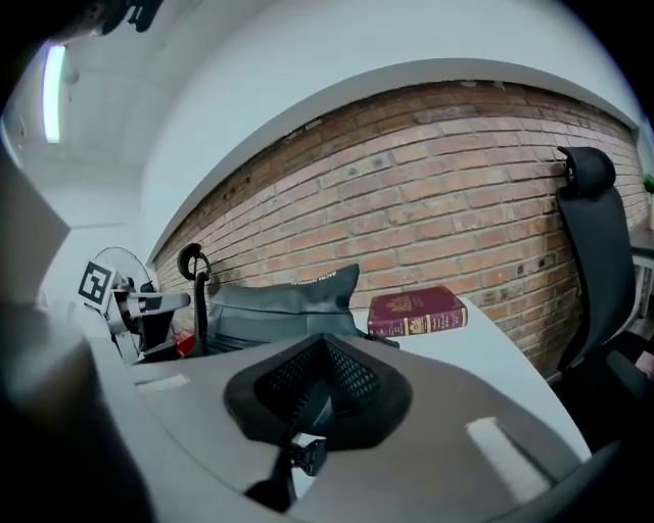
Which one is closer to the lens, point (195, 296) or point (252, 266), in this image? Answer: Point (195, 296)
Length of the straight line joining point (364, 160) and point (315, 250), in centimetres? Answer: 33.5 cm
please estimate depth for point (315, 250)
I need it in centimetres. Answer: 52.8 cm
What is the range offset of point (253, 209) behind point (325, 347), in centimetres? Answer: 51.7 cm
